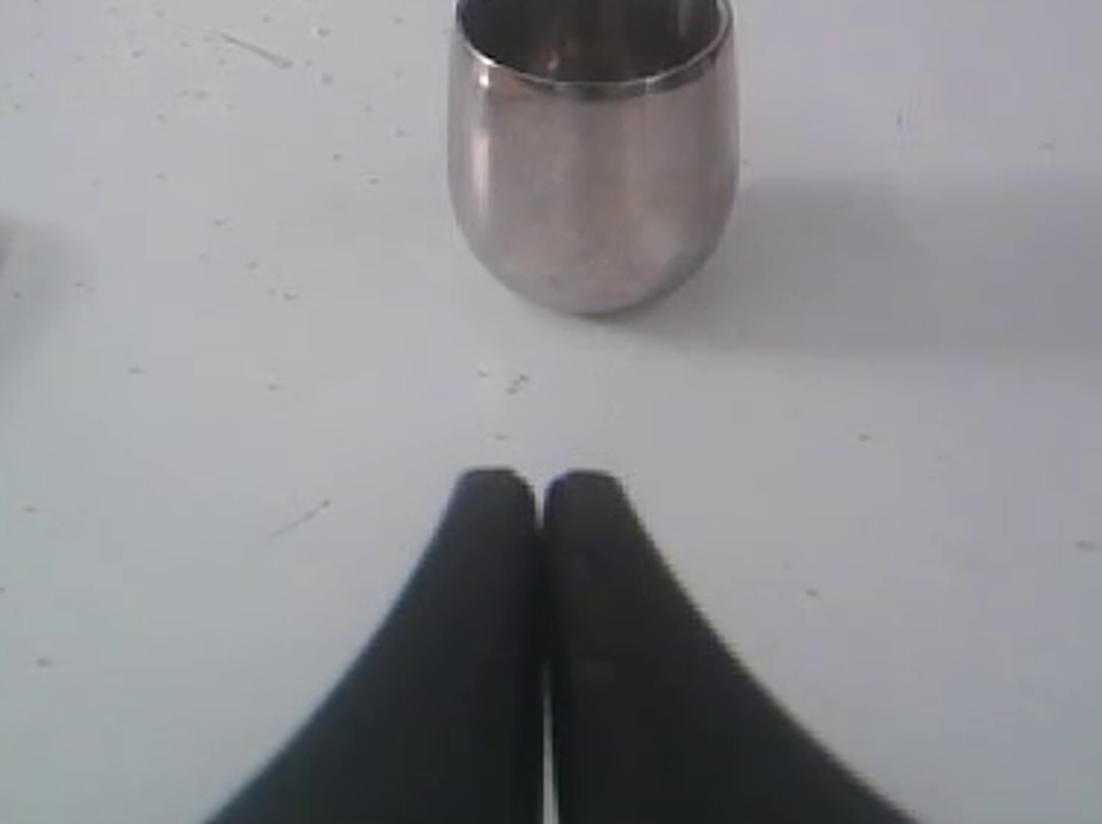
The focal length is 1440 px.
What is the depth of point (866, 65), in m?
0.446
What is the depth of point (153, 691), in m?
0.276
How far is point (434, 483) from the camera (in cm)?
31.6
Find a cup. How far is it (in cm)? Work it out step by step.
Pixel: (594, 135)
Opposite edges: (448, 131), (738, 131)
Apparent size = 738 - 448 = 290 px
Actual size: about 6.9 cm
Distance from the camera = focal length * actual size / apparent size = 1440 * 6.9 / 290 = 34.3 cm
